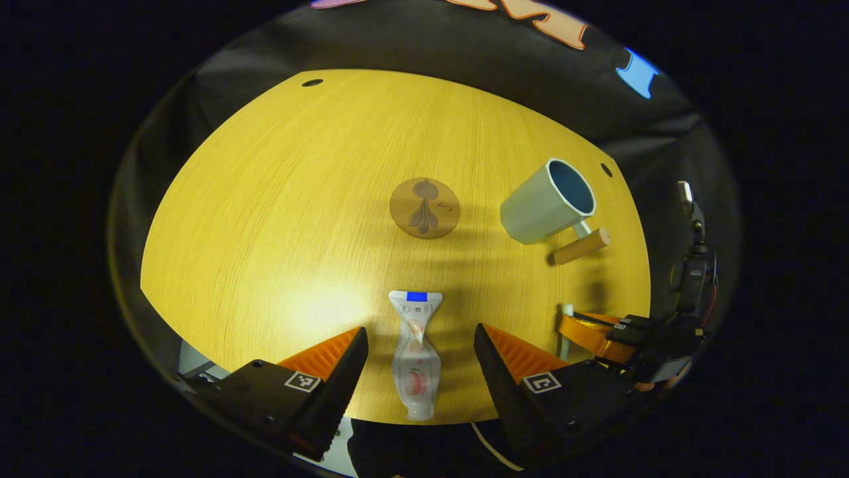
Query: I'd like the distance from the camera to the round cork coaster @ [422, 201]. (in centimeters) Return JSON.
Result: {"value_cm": 23.8}
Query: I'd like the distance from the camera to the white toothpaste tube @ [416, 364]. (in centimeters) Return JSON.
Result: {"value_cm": 15.5}
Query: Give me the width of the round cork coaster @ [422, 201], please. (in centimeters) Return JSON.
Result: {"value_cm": 8.2}
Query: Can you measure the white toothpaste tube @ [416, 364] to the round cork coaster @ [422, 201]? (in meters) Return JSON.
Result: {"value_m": 0.191}
